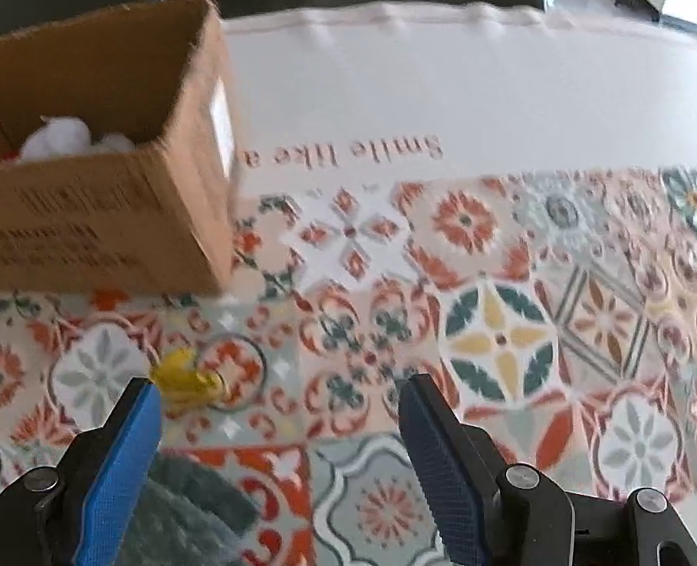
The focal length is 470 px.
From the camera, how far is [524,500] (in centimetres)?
7.4

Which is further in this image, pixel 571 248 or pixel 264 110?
pixel 264 110

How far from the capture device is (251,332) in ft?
1.025

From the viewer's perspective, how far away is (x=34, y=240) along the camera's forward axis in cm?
24.8

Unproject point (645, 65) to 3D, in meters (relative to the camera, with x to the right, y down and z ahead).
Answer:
(0.414, -0.280, 0.497)

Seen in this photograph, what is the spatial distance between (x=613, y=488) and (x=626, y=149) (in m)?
0.324

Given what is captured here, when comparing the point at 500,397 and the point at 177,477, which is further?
the point at 500,397

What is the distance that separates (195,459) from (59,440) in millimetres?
101

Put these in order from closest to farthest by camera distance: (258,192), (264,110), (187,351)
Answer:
(187,351) → (258,192) → (264,110)

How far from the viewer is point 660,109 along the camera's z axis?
1.479ft

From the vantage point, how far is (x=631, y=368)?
0.304m

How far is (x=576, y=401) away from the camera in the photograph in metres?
0.293

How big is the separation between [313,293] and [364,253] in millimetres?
49

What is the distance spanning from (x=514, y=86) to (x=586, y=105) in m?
0.084

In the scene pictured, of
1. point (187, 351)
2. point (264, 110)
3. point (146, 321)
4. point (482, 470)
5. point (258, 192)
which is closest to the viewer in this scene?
point (482, 470)

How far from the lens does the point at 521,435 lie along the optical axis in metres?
0.282

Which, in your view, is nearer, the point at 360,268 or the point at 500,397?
the point at 500,397

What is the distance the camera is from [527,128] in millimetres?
417

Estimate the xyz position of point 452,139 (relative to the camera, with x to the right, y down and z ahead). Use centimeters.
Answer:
(9.6, -12.7, 40.6)

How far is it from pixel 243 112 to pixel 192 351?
23.9cm

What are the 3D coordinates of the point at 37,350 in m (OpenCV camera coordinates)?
(-0.230, 0.054, 0.296)

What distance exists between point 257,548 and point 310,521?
3.6cm

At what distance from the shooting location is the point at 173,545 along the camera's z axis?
21.6cm
